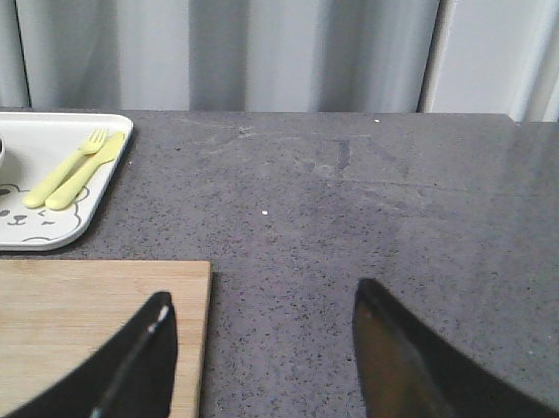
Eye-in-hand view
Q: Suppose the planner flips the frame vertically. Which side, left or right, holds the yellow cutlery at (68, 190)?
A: Left
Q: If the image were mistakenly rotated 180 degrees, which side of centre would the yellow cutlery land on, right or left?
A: Right
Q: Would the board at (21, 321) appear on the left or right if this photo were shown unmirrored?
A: Left
